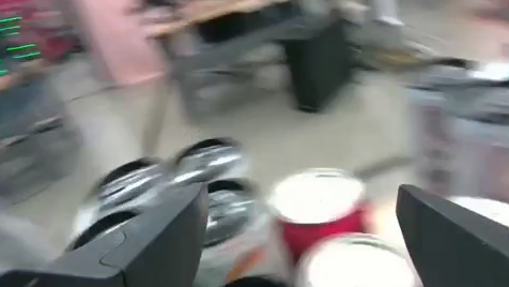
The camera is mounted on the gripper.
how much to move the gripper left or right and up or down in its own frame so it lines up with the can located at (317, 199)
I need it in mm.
right by 19, then down by 59
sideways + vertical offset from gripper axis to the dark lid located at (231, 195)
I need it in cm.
left by 3.4, then down by 4.7
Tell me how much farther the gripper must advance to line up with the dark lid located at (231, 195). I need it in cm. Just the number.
8.5
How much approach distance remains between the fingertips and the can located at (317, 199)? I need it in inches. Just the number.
4.0
